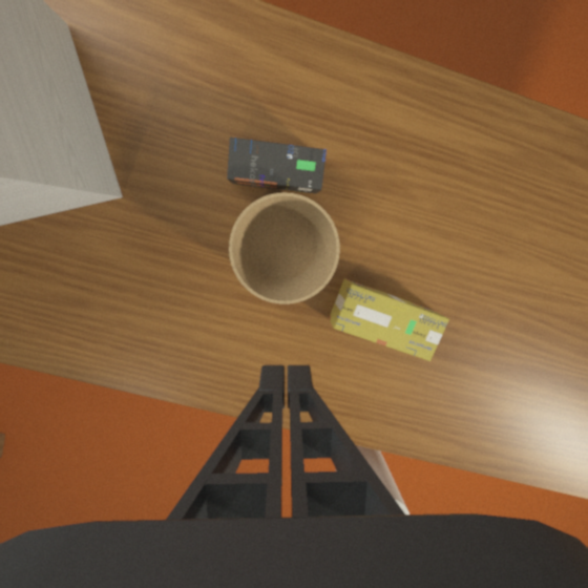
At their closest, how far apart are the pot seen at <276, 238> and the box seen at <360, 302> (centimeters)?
~3.4 cm
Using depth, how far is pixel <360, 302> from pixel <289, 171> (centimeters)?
~17.1 cm
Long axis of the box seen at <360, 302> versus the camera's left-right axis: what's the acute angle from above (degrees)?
~20 deg
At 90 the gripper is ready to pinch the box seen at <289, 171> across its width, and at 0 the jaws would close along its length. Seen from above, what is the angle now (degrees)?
~6 deg
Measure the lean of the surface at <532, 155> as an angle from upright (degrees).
~90 deg
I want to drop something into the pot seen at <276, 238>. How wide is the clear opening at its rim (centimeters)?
~11.1 cm
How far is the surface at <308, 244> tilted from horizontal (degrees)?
~0 deg
